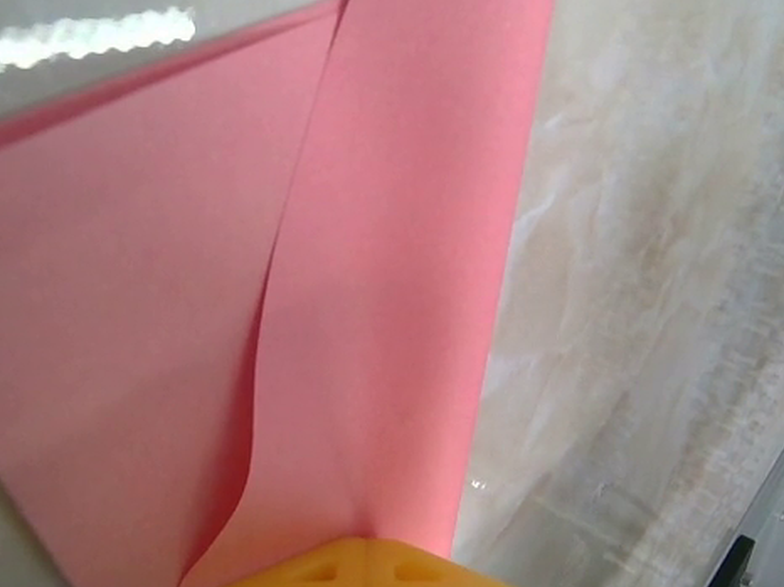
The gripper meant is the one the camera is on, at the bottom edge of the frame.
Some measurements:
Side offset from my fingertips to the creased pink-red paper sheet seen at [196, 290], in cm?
1.5 left
